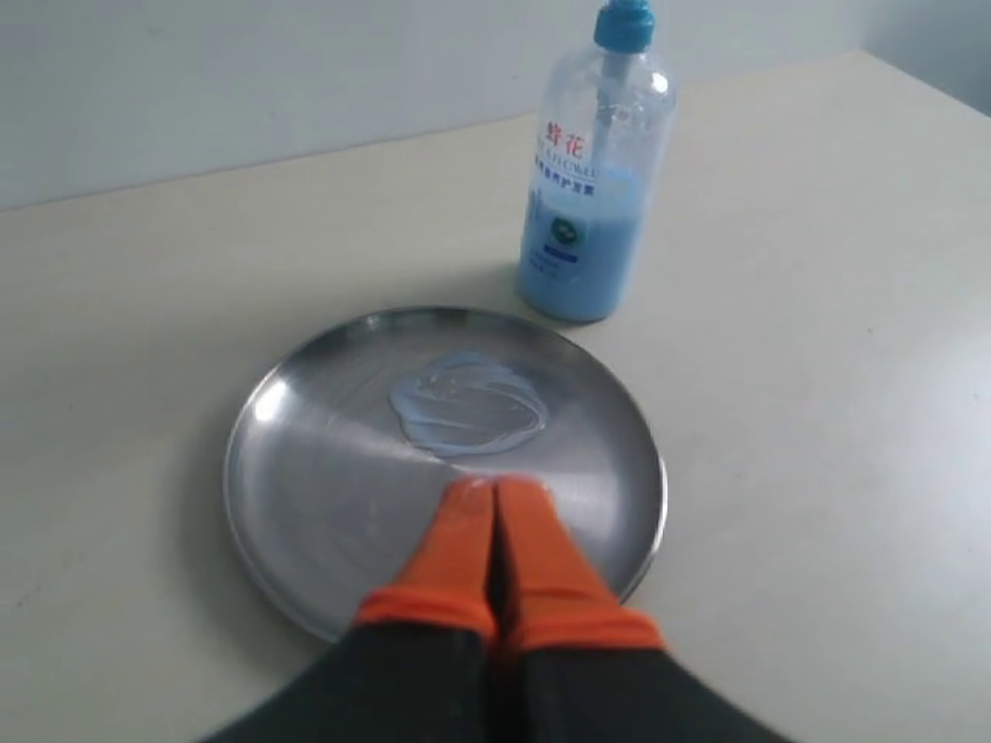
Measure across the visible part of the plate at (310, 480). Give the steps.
Actual span ≈ 25.5 cm
Opposite edges: (224, 494), (650, 435)
Span in pixels = sqrt((650 - 224)^2 + (494 - 435)^2) = 430 px
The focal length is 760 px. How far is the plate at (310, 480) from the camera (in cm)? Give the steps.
Depth = focal length * actual span / span in pixels = 760 * 25.5 / 430 = 45.1 cm
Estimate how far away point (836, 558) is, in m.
0.443
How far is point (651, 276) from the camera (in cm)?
62.2
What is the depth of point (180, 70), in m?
0.600
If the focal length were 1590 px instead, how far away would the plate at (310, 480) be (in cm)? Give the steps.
Depth = focal length * actual span / span in pixels = 1590 * 25.5 / 430 = 94.3 cm
